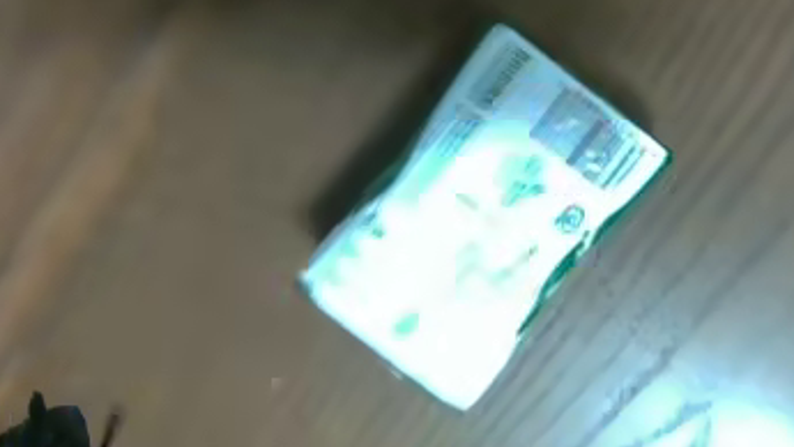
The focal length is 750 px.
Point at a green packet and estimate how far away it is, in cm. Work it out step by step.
Pixel: (433, 273)
Edge pixels: (378, 351), (585, 88)
Span in pixels = √((585 - 378)² + (351 - 88)²) = 335 px
Physical span ≈ 8.3 cm
Distance = focal length · physical span / span in pixels = 750 · 8.3 / 335 = 18.6 cm
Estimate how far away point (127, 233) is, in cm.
23.0
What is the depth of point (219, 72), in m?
0.22
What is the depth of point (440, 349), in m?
0.19
